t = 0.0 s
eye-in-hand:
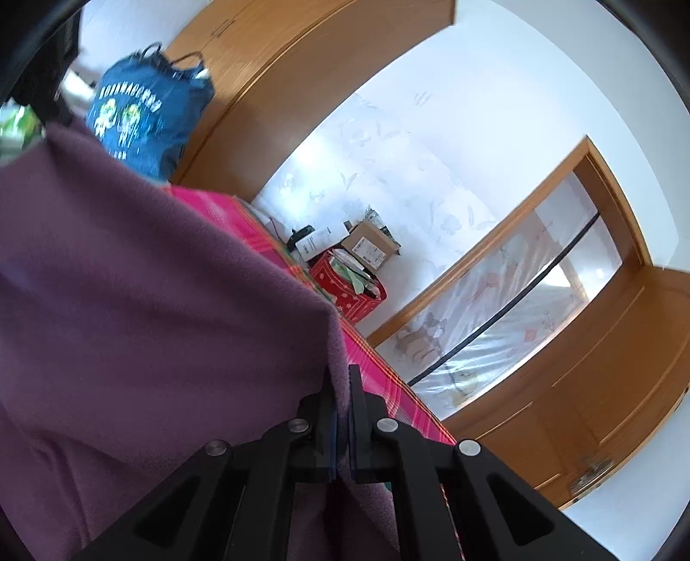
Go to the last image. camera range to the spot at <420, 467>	5.7 cm
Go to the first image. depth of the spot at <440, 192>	105.4 cm
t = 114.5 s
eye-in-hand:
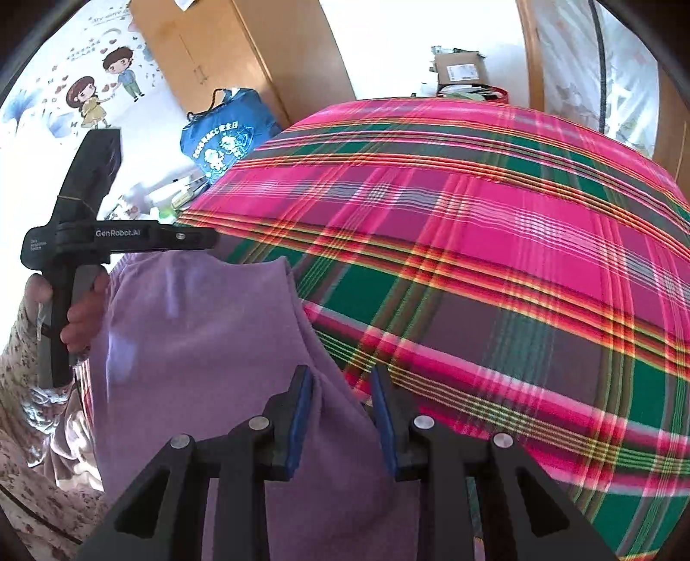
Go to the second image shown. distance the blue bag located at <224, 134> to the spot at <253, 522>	85.0 cm
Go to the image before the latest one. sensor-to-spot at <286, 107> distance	83.6 cm
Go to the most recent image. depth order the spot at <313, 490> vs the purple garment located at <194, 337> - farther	the purple garment located at <194, 337>
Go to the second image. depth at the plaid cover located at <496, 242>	15.5 cm
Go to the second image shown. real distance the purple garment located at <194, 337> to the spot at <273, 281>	7.1 cm
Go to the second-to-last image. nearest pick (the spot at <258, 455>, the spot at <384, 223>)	the spot at <258, 455>
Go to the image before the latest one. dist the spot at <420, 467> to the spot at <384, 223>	118.4 cm
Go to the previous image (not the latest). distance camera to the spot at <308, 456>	6.6 cm
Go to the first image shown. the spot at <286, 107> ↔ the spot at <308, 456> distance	115.4 cm
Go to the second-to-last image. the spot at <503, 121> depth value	86.2 cm
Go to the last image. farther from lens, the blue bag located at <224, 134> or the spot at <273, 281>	the blue bag located at <224, 134>
